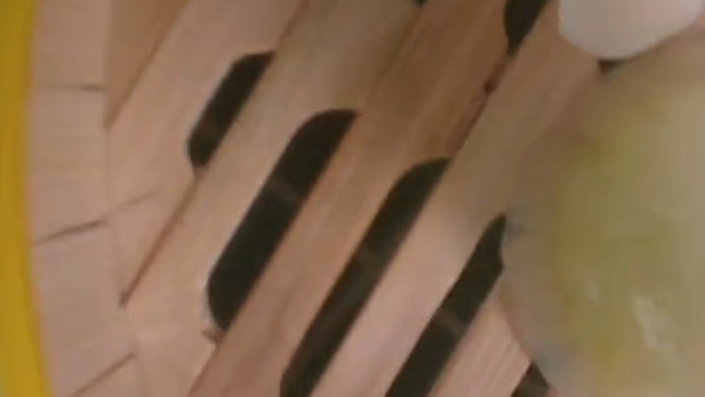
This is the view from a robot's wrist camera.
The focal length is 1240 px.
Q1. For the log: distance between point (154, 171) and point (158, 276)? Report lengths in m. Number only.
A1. 0.015

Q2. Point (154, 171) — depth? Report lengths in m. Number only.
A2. 0.178

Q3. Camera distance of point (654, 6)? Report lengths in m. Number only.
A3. 0.160

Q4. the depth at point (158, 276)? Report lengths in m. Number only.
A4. 0.178

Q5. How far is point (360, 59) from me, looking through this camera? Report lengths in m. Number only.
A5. 0.179

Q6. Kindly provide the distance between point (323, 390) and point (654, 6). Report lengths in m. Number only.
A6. 0.071

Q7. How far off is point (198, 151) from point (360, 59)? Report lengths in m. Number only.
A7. 0.027

